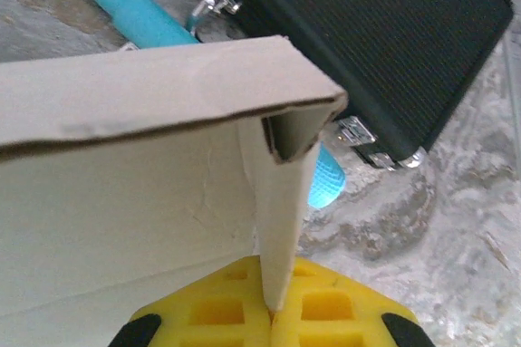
### Compared to the black hard case at [356, 14], does the teal cylinder at [134, 10] lie to the left or the right in this wrist-camera image?
left

### robot gripper, avoid the black hard case at [356, 14]: which vertical image direction?
down

